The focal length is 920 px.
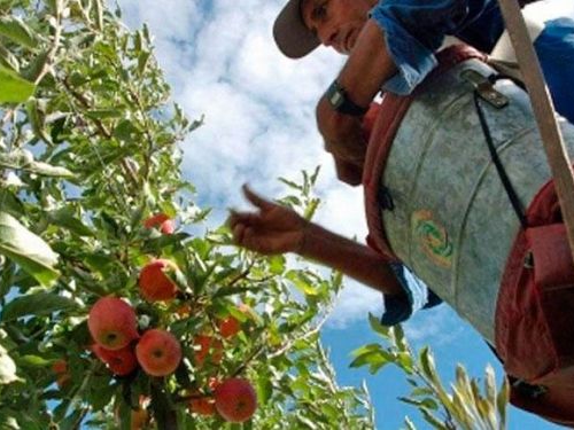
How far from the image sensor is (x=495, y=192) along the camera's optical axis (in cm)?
137

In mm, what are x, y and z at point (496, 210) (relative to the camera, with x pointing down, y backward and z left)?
(-7, -1357, -309)

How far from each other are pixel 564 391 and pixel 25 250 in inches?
33.8

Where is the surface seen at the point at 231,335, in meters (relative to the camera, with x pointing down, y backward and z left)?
(0.35, -2.66, 0.16)

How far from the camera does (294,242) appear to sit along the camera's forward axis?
2.02 meters

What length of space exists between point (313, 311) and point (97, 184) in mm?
828

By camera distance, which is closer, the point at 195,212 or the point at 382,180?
the point at 382,180

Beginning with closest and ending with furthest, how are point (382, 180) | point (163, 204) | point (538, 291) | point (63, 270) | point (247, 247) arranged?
1. point (538, 291)
2. point (382, 180)
3. point (247, 247)
4. point (63, 270)
5. point (163, 204)

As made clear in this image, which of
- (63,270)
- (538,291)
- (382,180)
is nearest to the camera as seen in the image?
(538,291)

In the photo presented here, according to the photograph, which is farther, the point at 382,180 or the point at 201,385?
the point at 201,385

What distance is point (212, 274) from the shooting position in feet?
8.44

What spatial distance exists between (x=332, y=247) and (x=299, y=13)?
0.57 metres

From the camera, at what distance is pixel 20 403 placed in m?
2.03

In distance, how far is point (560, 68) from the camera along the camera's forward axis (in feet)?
5.05

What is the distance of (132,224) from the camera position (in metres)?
2.43

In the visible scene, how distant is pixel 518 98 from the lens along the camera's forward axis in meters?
1.46

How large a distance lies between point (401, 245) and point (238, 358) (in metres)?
1.23

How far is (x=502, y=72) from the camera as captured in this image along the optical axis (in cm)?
152

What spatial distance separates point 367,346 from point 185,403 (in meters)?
0.68

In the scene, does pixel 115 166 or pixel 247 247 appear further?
pixel 115 166

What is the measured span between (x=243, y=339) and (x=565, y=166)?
1.88 meters

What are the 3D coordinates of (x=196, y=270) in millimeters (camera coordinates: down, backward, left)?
(152, -2543, 248)

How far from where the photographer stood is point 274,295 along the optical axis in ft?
9.67
